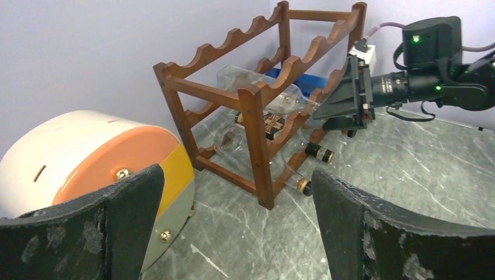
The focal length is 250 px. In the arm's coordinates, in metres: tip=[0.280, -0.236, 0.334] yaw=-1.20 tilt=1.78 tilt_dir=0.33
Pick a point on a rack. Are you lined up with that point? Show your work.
Rack: pixel (251, 98)
Where the gripper would land if lowered straight down: below the image
Gap right in the image: about 0.002 m
Gap up in the image: about 0.196 m
Image right, in the arm's axes = (cos(yaw), sin(yaw)) = (cos(-1.20), sin(-1.20)) = (0.362, -0.932)
Image up, in the arm's axes = (-sin(yaw), cos(yaw)) = (0.932, 0.362)
Move = gap right * image right + gap up * image up = 0.002 * (0.362, -0.932) + 0.196 * (0.932, 0.362) = (0.183, 0.069) m
New position = tip + move = (0.280, -0.236) + (0.183, 0.069) = (0.463, -0.167) m
Distance to move = sqrt(0.183^2 + 0.069^2) = 0.196 m
Lined up (within 0.02 m)? 0.196 >= 0.02, so no
